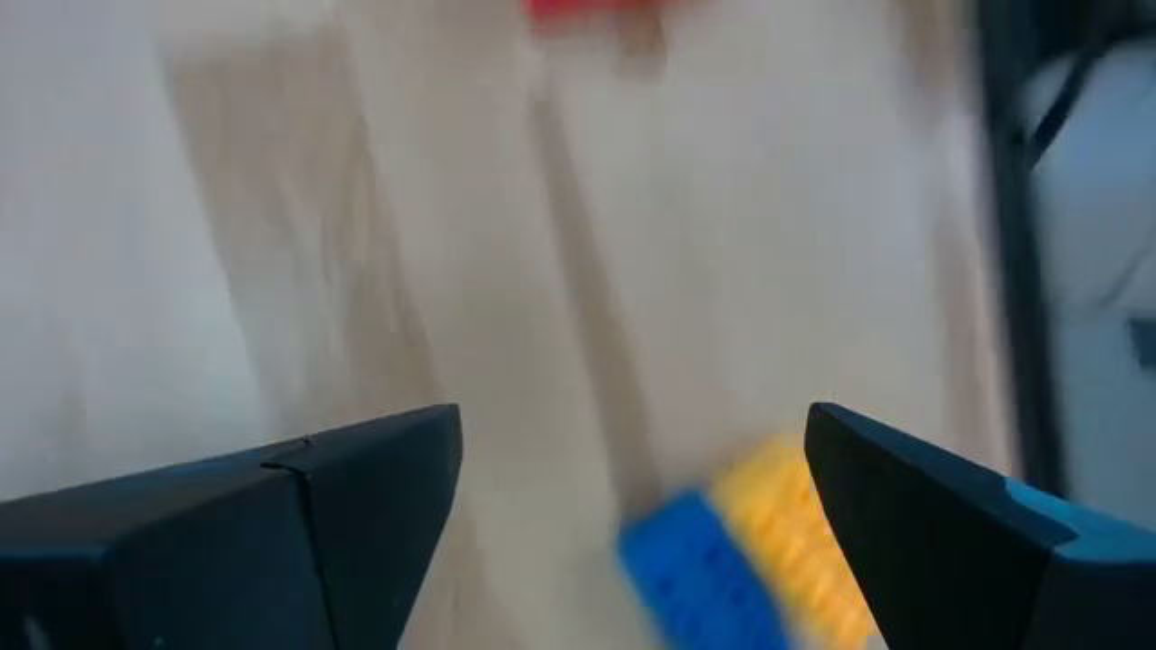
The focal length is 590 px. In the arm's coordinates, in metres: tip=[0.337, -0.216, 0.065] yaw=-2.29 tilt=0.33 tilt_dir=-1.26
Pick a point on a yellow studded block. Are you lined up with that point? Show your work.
Yellow studded block: pixel (764, 497)
Going straight down, the gripper lands at: (577, 379)
Error right in the picture ≈ 0.052 m
Error up in the picture ≈ -0.033 m
Picture right, in the arm's axes = (cos(yaw), sin(yaw)) = (cos(-2.29), sin(-2.29)) = (-0.659, -0.752)
Picture up, in the arm's axes = (-sin(yaw), cos(yaw)) = (0.752, -0.659)
Move = error right × picture right + error up × picture up = 0.052 × (-0.659, -0.752) + (-0.033) × (0.752, -0.659) = (-0.059, -0.017) m
Goal = tip + move = (0.337, -0.216) + (-0.059, -0.017) = (0.278, -0.233) m
Length of the move = √((-0.059)² + (-0.017)²) = 0.061 m
Lined up (within 0.02 m)? 0.061 ≥ 0.02, so no
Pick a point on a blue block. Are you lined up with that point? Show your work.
Blue block: pixel (699, 587)
Going straight down, the gripper lands at: (577, 379)
Error right in the picture ≈ 0.032 m
Error up in the picture ≈ -0.057 m
Picture right, in the arm's axes = (cos(yaw), sin(yaw)) = (cos(-2.29), sin(-2.29)) = (-0.659, -0.752)
Picture up, in the arm's axes = (-sin(yaw), cos(yaw)) = (0.752, -0.659)
Move = error right × picture right + error up × picture up = 0.032 × (-0.659, -0.752) + (-0.057) × (0.752, -0.659) = (-0.064, 0.013) m
Goal = tip + move = (0.337, -0.216) + (-0.064, 0.013) = (0.273, -0.203) m
Length of the move = √((-0.064)² + 0.013²) = 0.065 m
Lined up (within 0.02 m)? 0.065 ≥ 0.02, so no
